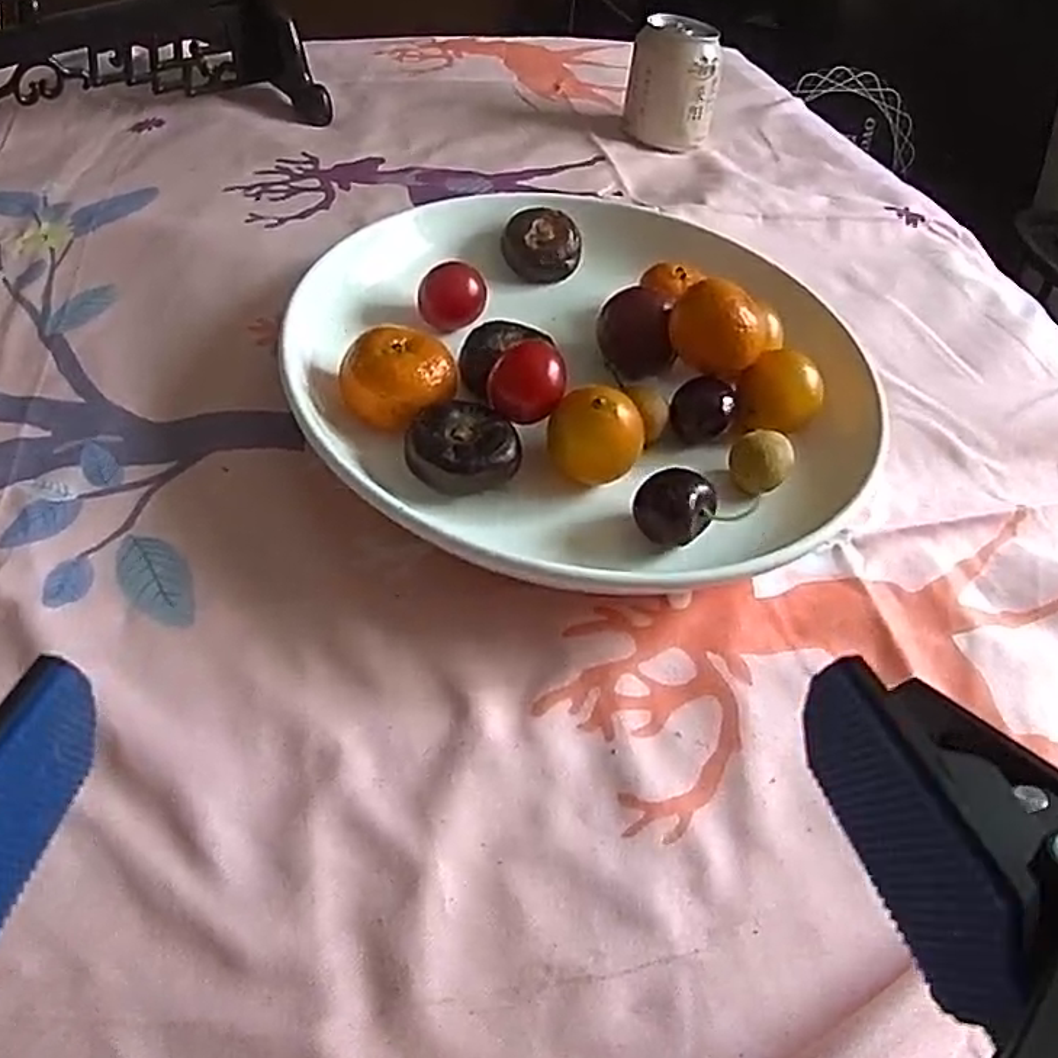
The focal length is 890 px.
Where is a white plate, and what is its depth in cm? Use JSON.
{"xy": [546, 531], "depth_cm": 31.9}
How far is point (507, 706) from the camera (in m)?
0.271
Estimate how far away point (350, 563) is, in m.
0.311
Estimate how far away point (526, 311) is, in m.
0.425
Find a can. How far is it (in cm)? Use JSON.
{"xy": [675, 54], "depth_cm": 56.7}
